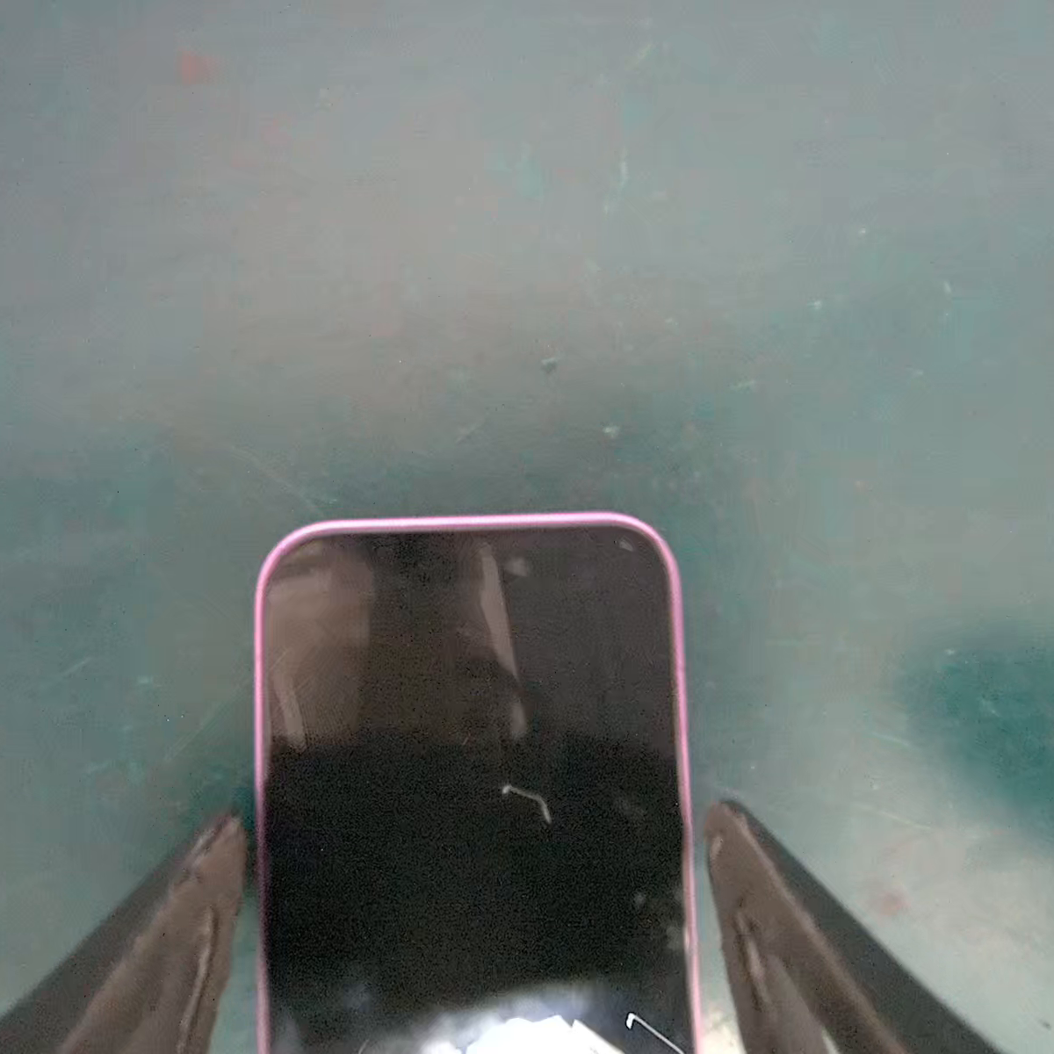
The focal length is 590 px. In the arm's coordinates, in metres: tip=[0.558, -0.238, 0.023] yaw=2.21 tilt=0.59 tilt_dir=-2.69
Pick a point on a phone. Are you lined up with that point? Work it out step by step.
Phone: pixel (468, 696)
Going straight down, the gripper lands at: (462, 827)
Offset right in the picture ≈ 0.001 m
Offset up in the picture ≈ 0.020 m
Picture right, in the arm's axes = (cos(yaw), sin(yaw)) = (cos(2.21), sin(2.21)) = (-0.597, 0.803)
Picture up, in the arm's axes = (-sin(yaw), cos(yaw)) = (-0.803, -0.597)
Move = offset right × picture right + offset up × picture up = 0.001 × (-0.597, 0.803) + 0.020 × (-0.803, -0.597) = (-0.017, -0.011) m
Target = tip + move = (0.558, -0.238) + (-0.017, -0.011) = (0.541, -0.249) m
Length of the move = √((-0.017)² + (-0.011)²) = 0.02025 m
Lined up (within 0.02 m)? 0.02025 ≥ 0.02, so no
